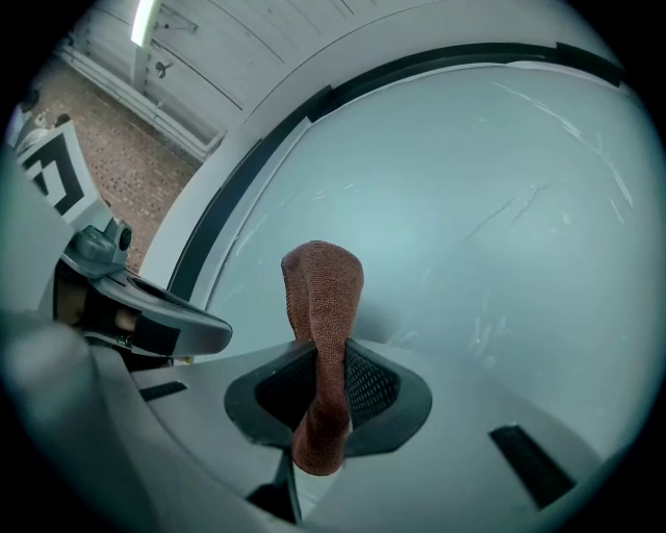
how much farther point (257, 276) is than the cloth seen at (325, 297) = 7 in
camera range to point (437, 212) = 5 in
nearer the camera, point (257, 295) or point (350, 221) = point (350, 221)
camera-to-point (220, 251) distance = 16 in
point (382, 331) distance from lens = 5 in
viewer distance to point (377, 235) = 6 in
